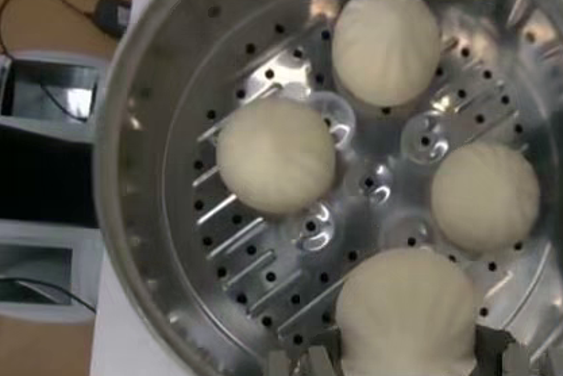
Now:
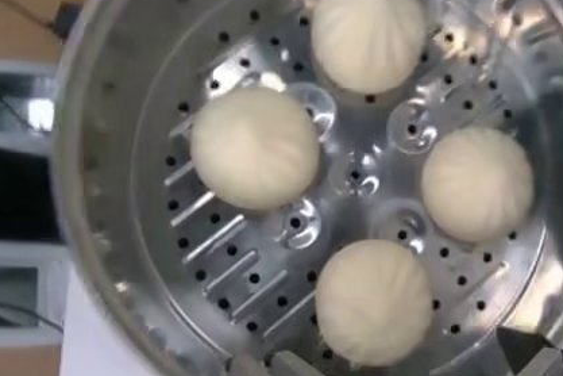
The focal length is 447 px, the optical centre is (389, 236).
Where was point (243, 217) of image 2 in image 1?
[262, 219]
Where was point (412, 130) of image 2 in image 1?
[425, 142]
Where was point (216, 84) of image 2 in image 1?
[242, 93]
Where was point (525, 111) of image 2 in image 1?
[537, 126]
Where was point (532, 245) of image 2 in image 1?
[536, 257]
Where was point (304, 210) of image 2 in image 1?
[319, 215]
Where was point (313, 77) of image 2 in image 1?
[333, 88]
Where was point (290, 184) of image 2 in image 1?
[306, 191]
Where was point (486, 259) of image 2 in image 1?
[491, 268]
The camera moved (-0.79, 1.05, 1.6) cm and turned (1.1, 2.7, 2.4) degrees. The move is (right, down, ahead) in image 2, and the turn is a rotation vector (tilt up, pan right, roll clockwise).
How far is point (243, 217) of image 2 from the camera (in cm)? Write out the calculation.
In image 1: (262, 219)
Lens distortion: small
Without the rotation = (262, 219) rotated by (-1.1, -2.7, -2.4) degrees = (239, 233)
Shift in y = 233 - 217 = 16 px
Pixels from centre = 233 - 236 = -3 px
Depth = (focal length · move down - pixels from centre · move ahead) / shift = (447 · 1.05 - (-3) · 1.6) / 16 = (469.35 - (-4.8)) / 16 = 474.15 / 16 = 29.6 cm
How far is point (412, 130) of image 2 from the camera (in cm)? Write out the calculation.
In image 1: (425, 142)
Lens distortion: small
Without the rotation = (425, 142) rotated by (-1.1, -2.7, -2.4) degrees = (400, 150)
Shift in y = 150 - 130 = 20 px
Pixels from centre = 150 - 236 = -86 px
Depth = (focal length · move down - pixels from centre · move ahead) / shift = (447 · 1.05 - (-86) · 1.6) / 20 = (469.35 - (-137.6)) / 20 = 606.95 / 20 = 30.3 cm
